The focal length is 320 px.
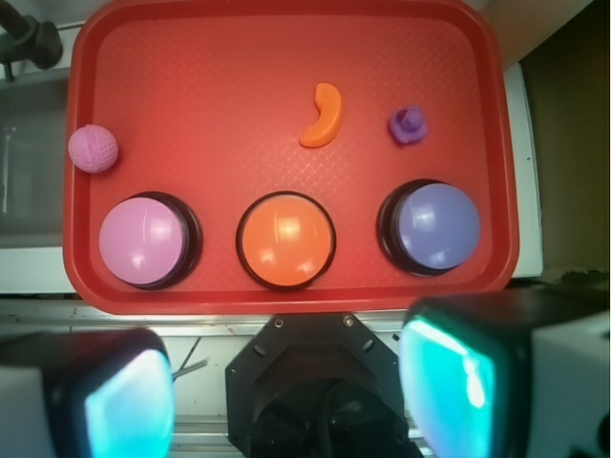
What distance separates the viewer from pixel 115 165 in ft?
0.957

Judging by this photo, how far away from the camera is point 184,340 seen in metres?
0.296

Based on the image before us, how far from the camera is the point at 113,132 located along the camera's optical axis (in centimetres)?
29.3

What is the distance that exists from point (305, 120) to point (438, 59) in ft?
0.496

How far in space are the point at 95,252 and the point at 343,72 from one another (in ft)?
0.958

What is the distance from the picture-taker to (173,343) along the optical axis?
0.295 metres

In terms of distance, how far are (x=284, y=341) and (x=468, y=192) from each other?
22.3cm

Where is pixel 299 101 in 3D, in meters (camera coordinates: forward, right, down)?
(0.299, 0.009, -0.126)

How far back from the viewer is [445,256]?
0.852 feet

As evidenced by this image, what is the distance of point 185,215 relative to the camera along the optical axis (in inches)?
10.89

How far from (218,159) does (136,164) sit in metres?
0.078

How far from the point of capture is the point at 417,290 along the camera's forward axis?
0.955ft

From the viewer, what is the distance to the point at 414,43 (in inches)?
11.98

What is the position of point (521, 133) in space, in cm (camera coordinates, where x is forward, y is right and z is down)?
(31.6, 24.5, -10.7)

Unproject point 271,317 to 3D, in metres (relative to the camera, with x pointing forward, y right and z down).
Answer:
(0.290, -0.017, 0.077)

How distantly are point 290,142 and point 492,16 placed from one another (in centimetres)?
24.4

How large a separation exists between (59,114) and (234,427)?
0.351 metres

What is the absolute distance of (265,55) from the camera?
0.987 feet
